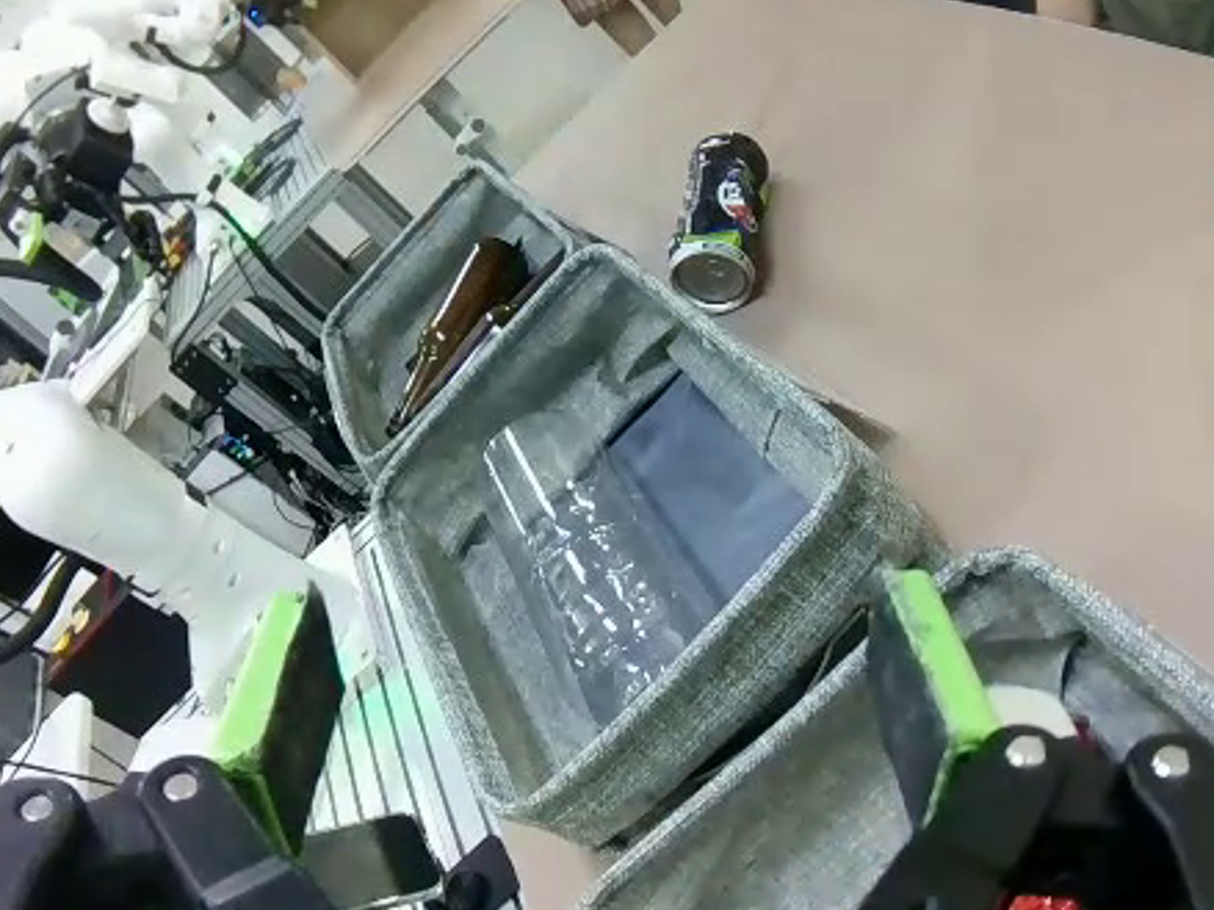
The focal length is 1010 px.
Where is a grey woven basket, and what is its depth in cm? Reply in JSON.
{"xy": [789, 833], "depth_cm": 36.0}
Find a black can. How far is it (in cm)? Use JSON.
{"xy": [717, 250], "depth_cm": 62.9}
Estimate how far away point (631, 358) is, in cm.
63.6
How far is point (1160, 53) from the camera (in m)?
0.524
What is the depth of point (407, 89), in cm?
232.4
